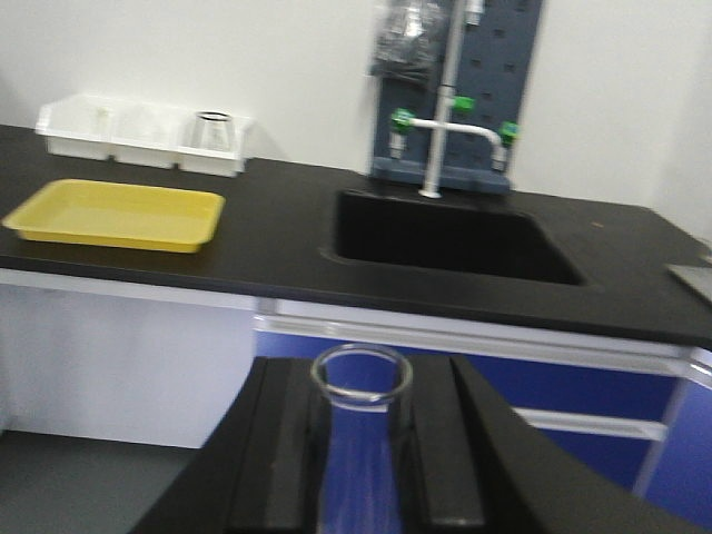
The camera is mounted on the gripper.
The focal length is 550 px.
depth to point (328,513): 0.3 feet
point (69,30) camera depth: 4.7 feet
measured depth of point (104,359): 4.3 feet
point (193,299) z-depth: 3.0 feet
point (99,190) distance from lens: 3.7 feet
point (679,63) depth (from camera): 5.0 feet
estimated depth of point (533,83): 5.0 feet
